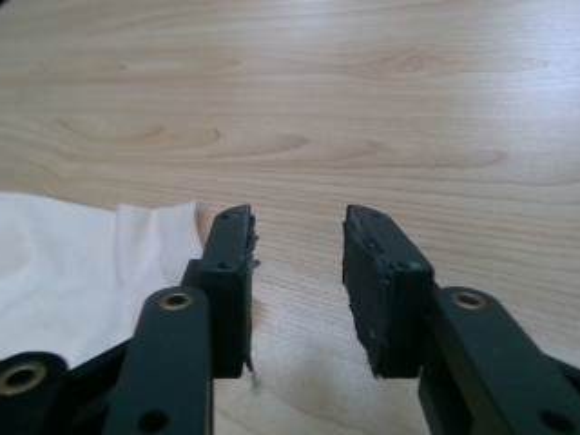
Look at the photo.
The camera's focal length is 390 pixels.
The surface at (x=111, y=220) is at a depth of 19.5 centimeters.
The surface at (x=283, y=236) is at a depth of 16.3 centimeters.
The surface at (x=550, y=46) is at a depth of 18.5 centimeters.
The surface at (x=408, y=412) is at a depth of 11.6 centimeters.
